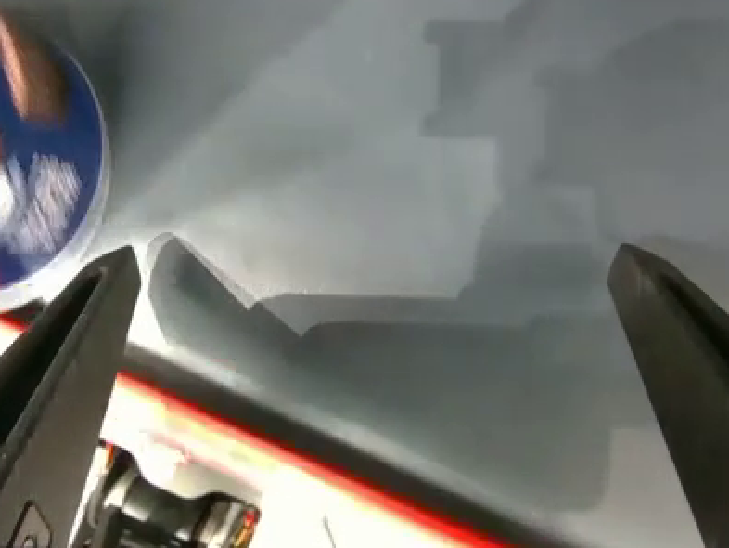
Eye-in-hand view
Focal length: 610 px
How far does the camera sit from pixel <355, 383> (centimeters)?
13.3 cm.
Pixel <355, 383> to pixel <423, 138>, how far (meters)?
0.055 m.
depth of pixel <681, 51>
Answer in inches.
5.4 in.
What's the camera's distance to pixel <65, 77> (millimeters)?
123 mm.
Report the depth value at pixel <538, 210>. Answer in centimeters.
13.5 cm.
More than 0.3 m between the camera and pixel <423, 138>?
No.
